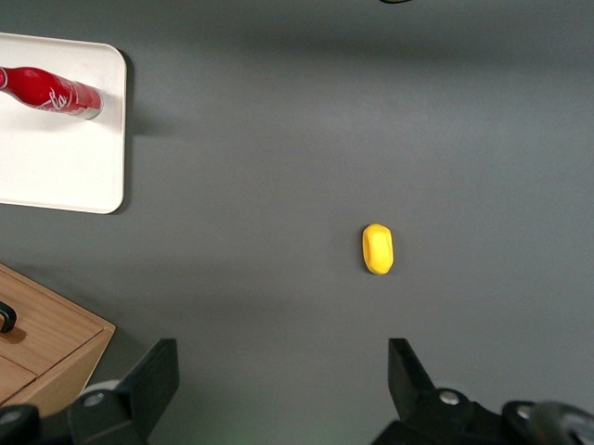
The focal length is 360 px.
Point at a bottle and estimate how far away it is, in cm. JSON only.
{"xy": [42, 90], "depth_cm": 45.0}
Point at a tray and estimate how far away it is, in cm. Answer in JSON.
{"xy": [60, 159], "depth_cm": 58.3}
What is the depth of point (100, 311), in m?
0.62
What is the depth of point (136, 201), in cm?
59.2
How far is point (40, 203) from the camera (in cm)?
59.4
